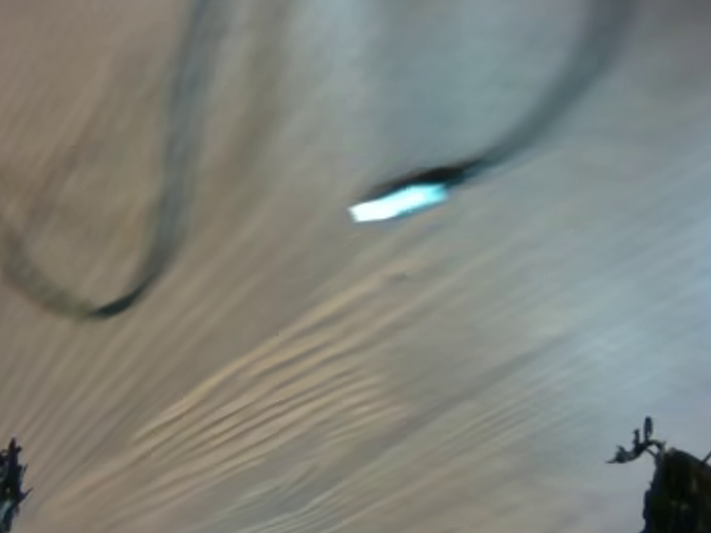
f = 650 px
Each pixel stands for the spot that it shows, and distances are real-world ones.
What distance separates the point at column 58, row 516 from the point at column 234, row 28? Round it.
15 in
Camera distance of the point at column 610, row 148? Round it.
8 in
I'm checking: the point at column 234, row 28 further than 7 in from the camera?
Yes
What's the depth of the point at column 606, row 358 in this frame? Round it.
10 in
The point at column 58, row 516 is how far from the camera? Round it.
17 in
What's the camera's distance to the point at column 592, row 374? Round it.
10 in
What's the distance from my viewpoint to the point at column 526, row 231? Round it.
9 in
